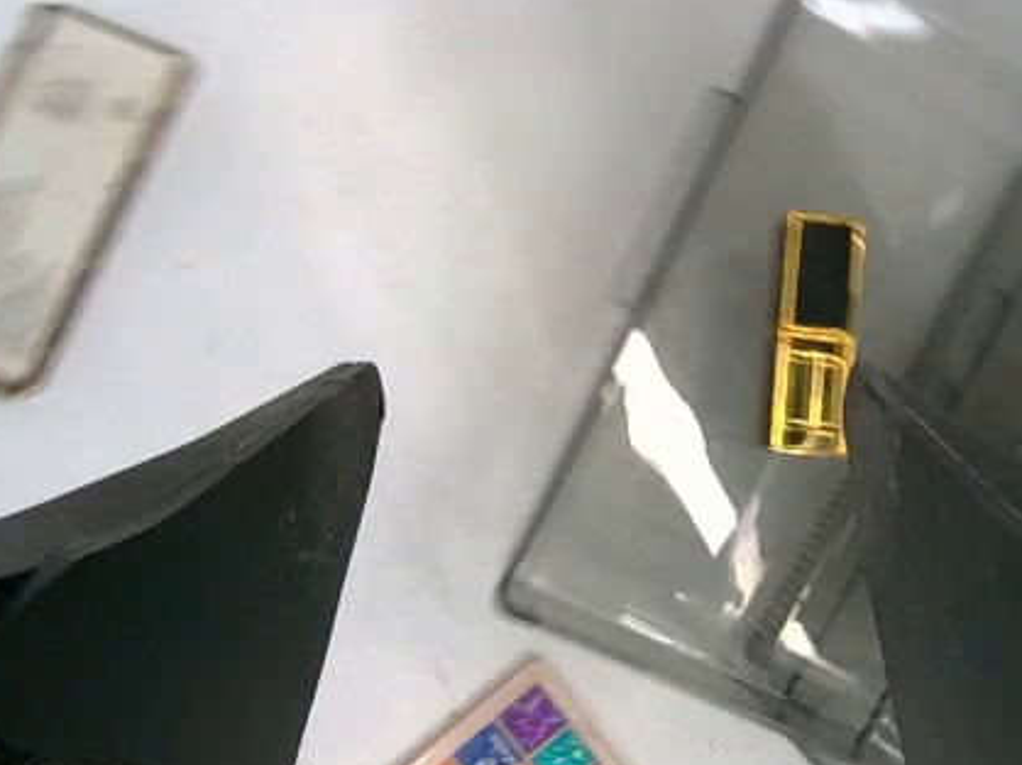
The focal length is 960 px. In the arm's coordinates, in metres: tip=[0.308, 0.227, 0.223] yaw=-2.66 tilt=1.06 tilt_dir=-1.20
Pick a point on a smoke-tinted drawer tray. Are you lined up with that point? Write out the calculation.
Smoke-tinted drawer tray: at (944, 150)
Spot straight below the gripper: (528, 416)
Gap right in the image ~ 0.165 m
Gap up in the image ~ 0.109 m
Image right, in the arm's axes = (cos(yaw), sin(yaw)) = (cos(-2.66), sin(-2.66)) = (-0.886, -0.463)
Image up, in the arm's axes = (-sin(yaw), cos(yaw)) = (0.463, -0.886)
Move = gap right * image right + gap up * image up = 0.165 * (-0.886, -0.463) + 0.109 * (0.463, -0.886) = (-0.096, -0.173) m
New position = tip + move = (0.308, 0.227) + (-0.096, -0.173) = (0.212, 0.054) m
Distance to move = sqrt((-0.096)**2 + (-0.173)**2) = 0.198 m
Lined up (within 0.02 m)? 0.198 >= 0.02, so no
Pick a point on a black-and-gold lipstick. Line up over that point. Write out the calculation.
Black-and-gold lipstick: at (815, 328)
Spot straight below the gripper: (528, 416)
Gap right in the image ~ 0.081 m
Gap up in the image ~ 0.025 m
Image right, in the arm's axes = (cos(yaw), sin(yaw)) = (cos(-2.66), sin(-2.66)) = (-0.886, -0.463)
Image up, in the arm's axes = (-sin(yaw), cos(yaw)) = (0.463, -0.886)
Move = gap right * image right + gap up * image up = 0.081 * (-0.886, -0.463) + 0.025 * (0.463, -0.886) = (-0.060, -0.060) m
New position = tip + move = (0.308, 0.227) + (-0.060, -0.060) = (0.248, 0.167) m
Distance to move = sqrt((-0.060)**2 + (-0.060)**2) = 0.085 m
Lined up to begin with (within 0.02 m)? 0.085 >= 0.02, so no
